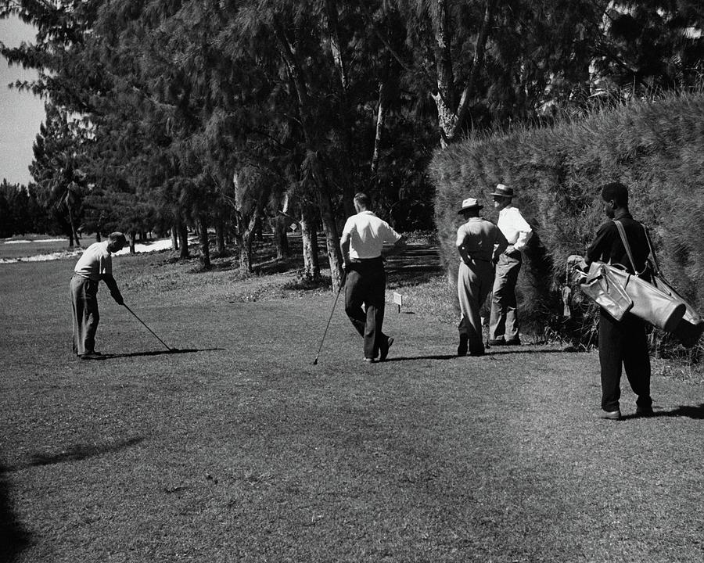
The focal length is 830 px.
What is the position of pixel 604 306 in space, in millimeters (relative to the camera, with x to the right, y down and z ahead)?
(1965, 198, 6484)

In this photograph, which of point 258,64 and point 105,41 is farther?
point 105,41

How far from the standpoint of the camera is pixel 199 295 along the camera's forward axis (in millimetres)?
25609

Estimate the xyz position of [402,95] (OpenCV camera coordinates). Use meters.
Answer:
(1.37, -5.06, 22.67)

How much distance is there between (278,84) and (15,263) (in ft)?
148

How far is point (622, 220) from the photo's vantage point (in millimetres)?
6625

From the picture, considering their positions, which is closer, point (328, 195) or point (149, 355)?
point (149, 355)

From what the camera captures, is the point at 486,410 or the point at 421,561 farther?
the point at 486,410

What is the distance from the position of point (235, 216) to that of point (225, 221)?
10.4 feet

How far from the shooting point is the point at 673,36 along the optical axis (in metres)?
16.7

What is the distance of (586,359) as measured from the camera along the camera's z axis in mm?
9844

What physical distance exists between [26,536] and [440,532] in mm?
2275

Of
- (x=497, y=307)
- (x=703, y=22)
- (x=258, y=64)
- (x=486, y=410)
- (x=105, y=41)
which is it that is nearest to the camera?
(x=486, y=410)

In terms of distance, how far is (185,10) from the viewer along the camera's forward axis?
59.5ft

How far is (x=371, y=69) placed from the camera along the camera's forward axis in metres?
21.8

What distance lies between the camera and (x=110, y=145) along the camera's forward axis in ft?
123

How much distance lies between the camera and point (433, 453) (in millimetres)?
6023

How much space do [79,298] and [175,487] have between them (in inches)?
248

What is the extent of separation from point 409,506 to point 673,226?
5035mm

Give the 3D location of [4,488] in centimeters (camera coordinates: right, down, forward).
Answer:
(-224, 133, 537)

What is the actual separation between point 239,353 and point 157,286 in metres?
20.6

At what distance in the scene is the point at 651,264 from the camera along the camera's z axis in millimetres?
6695

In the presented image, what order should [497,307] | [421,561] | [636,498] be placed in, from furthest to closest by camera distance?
1. [497,307]
2. [636,498]
3. [421,561]
